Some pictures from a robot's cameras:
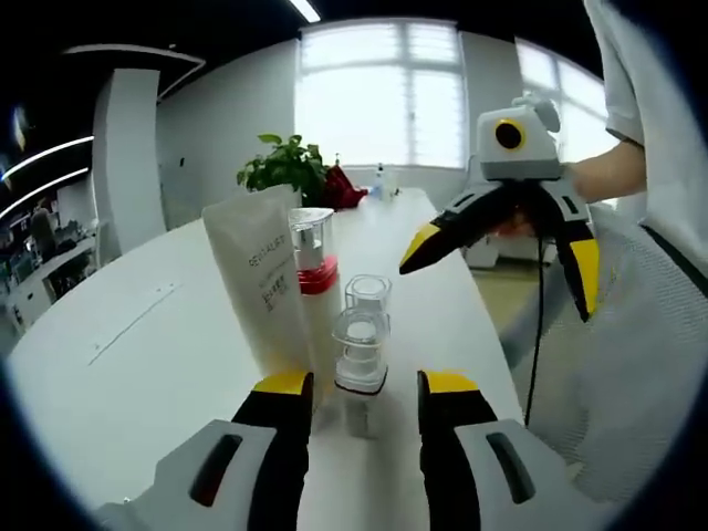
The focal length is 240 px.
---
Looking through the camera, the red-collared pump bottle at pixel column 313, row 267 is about 15.4 cm away.
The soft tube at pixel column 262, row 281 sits 10.1 cm from the camera.
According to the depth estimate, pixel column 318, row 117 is 211.5 cm from the camera.
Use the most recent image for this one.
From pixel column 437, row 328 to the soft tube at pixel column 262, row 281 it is 25.4 cm.
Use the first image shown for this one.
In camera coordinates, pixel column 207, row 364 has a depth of 22.4 cm.
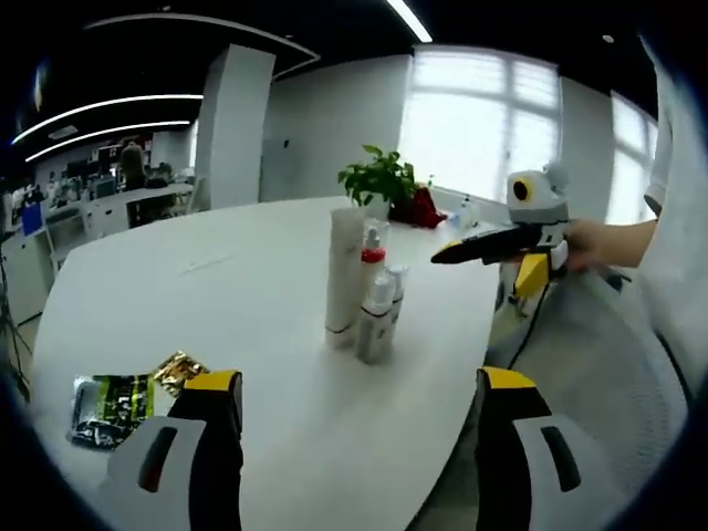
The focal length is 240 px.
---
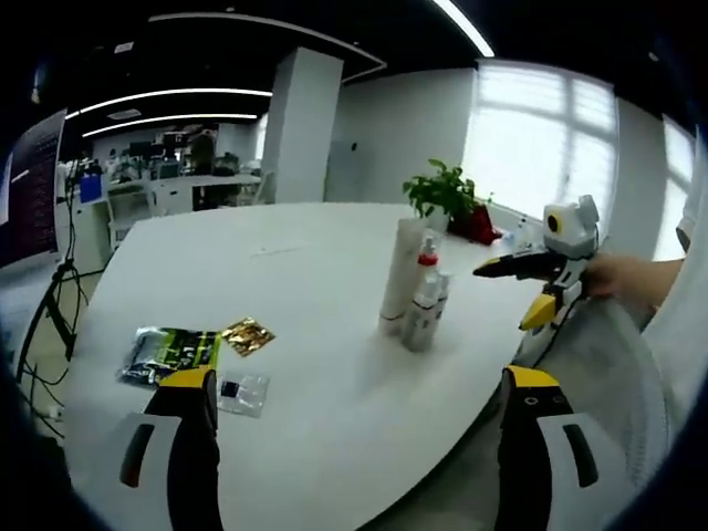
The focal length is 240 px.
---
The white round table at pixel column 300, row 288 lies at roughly 46.7 cm from the camera.
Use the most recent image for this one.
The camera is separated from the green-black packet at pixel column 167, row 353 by 23.2 cm.
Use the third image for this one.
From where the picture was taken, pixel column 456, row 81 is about 204.2 cm away.
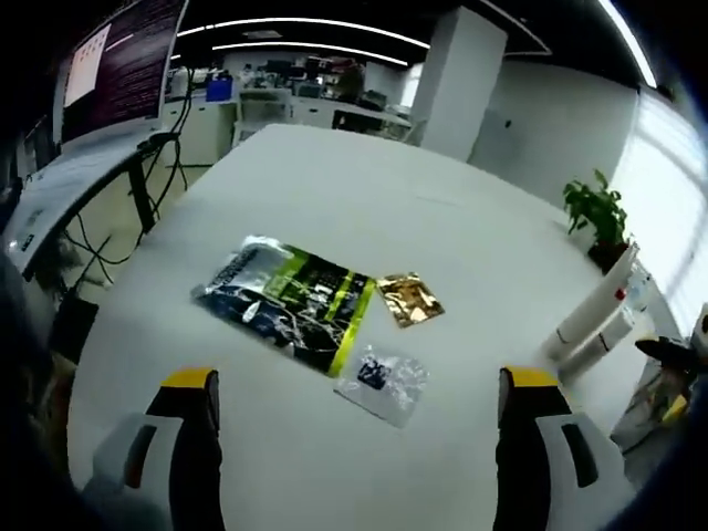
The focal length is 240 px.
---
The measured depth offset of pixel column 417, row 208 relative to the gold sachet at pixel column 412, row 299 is 18.2 cm.
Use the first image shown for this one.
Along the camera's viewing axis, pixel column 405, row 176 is 224.0 cm out.
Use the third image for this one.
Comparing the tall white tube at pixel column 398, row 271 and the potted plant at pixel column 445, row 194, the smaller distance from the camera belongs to the tall white tube.
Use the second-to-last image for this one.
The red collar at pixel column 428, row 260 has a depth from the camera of 35.0 cm.
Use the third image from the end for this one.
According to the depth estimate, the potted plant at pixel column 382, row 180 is 98.6 cm from the camera.
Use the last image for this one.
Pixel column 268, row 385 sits 15.3 cm from the camera.
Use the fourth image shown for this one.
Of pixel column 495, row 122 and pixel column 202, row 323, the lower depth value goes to pixel column 202, row 323.
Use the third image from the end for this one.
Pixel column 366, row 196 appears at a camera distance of 105.9 cm.
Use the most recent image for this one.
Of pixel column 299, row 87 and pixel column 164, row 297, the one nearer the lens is pixel column 164, row 297.
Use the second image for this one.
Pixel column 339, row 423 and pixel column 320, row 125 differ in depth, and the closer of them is pixel column 339, row 423.
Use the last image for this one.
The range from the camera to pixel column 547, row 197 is 204.5 cm.
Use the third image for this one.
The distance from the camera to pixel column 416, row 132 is 264.6 cm.
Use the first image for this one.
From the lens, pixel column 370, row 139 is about 216.6 cm away.
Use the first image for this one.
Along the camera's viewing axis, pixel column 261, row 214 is 10.0 cm out.
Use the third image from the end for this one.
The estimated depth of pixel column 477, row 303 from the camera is 47.5 cm.
